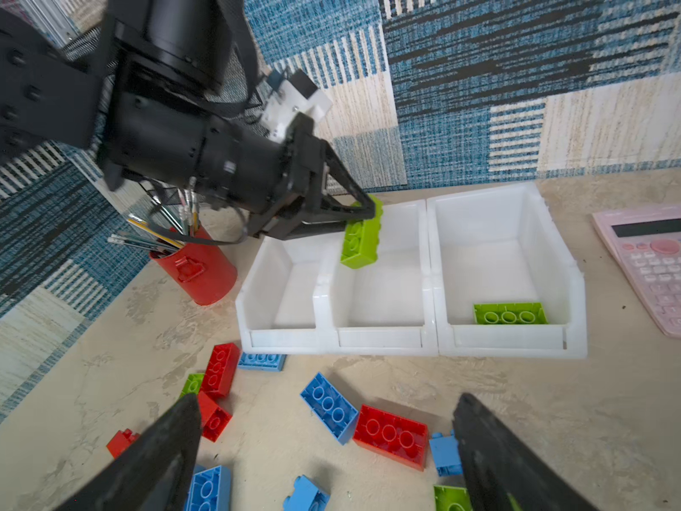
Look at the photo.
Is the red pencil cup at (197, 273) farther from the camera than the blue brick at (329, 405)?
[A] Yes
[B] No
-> A
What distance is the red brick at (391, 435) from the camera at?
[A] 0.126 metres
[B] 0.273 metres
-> B
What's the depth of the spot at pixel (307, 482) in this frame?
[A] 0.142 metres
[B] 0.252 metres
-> B
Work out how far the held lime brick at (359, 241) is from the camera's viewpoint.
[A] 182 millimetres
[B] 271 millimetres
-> B
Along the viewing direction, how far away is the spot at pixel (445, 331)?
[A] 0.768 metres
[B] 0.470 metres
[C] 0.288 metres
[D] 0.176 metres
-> C
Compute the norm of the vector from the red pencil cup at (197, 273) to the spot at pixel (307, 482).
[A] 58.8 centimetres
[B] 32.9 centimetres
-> B
